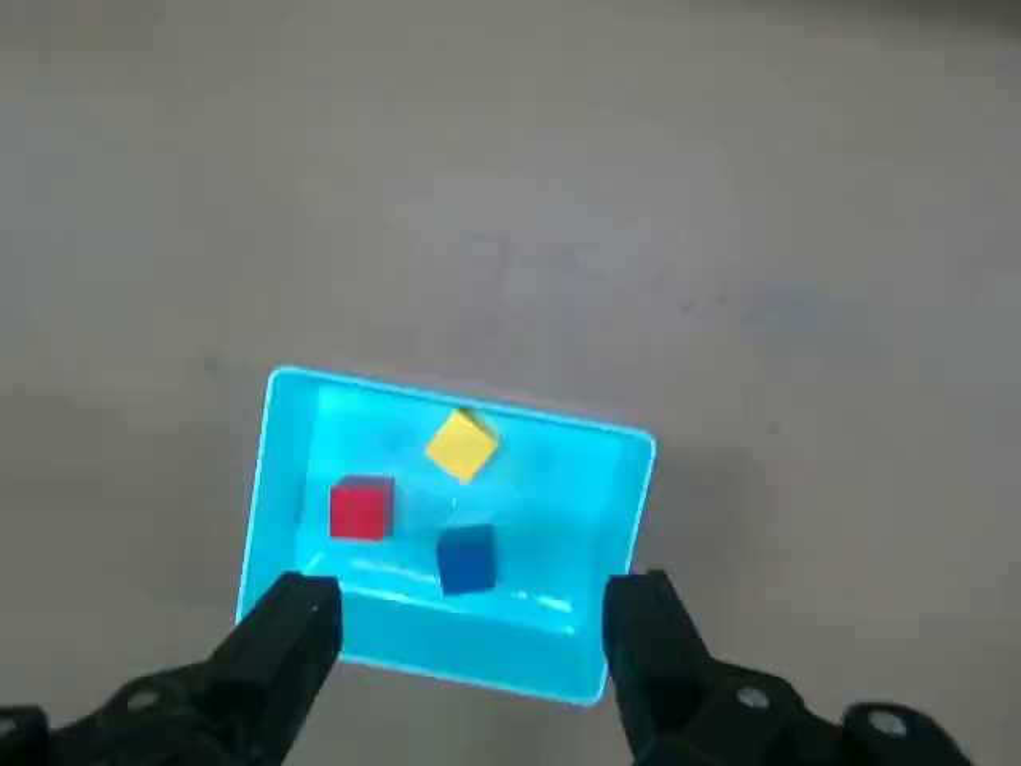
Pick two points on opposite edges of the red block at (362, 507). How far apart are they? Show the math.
Actual size: about 5.4 cm
Edges: (331, 506), (392, 509)
Size in pixels = sqrt((392 - 331)^2 + (509 - 506)^2) = 61 px
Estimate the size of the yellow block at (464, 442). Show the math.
Actual size: about 5.4 cm
Edges: (443, 470), (479, 423)
Size in pixels = sqrt((479 - 443)^2 + (470 - 423)^2) = 59 px
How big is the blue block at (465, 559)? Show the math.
Actual size: about 6.0 cm
Edges: (464, 527), (468, 593)
Size in pixels = sqrt((468 - 464)^2 + (593 - 527)^2) = 66 px
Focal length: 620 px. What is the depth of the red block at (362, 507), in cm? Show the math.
Depth = focal length * actual size / size in pixels = 620 * 5.4 / 61 = 54.9 cm
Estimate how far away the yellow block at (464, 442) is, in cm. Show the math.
Depth = focal length * actual size / size in pixels = 620 * 5.4 / 59 = 56.7 cm
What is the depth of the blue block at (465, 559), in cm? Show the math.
Depth = focal length * actual size / size in pixels = 620 * 6.0 / 66 = 56.4 cm
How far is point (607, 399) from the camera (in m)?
0.594
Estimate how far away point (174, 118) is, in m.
0.573
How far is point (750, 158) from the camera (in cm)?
56.6
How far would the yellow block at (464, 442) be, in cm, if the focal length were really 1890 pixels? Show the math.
Depth = focal length * actual size / size in pixels = 1890 * 5.4 / 59 = 173.0 cm
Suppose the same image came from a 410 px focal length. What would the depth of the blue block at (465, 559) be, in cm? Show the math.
Depth = focal length * actual size / size in pixels = 410 * 6.0 / 66 = 37.3 cm
